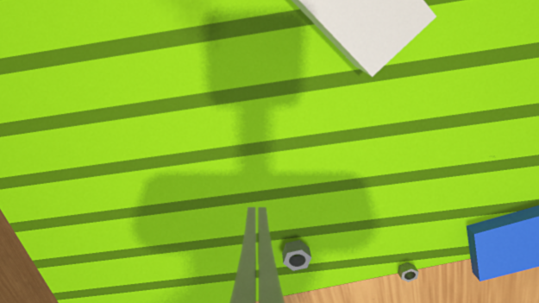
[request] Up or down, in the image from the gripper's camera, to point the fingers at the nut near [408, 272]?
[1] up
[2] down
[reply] [2] down
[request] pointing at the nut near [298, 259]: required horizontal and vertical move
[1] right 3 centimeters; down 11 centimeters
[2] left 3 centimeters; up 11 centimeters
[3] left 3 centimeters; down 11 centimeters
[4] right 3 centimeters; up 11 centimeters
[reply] [1] right 3 centimeters; down 11 centimeters
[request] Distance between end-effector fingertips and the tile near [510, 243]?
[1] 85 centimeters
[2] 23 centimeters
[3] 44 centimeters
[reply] [2] 23 centimeters
